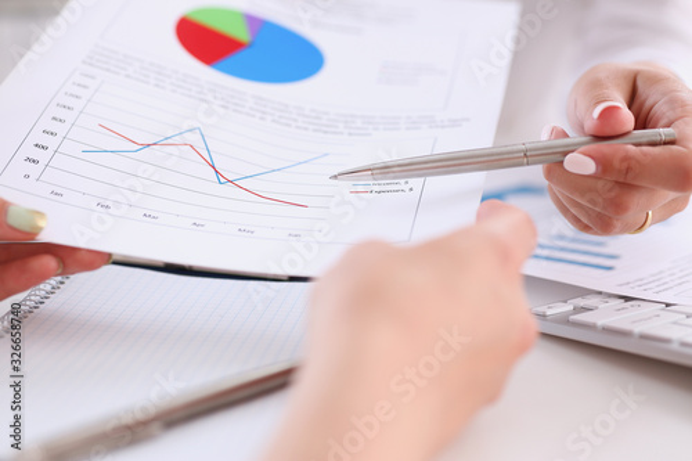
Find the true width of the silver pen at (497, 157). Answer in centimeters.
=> 0.8
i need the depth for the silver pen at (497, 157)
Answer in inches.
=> 14.2
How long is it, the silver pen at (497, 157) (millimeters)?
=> 135
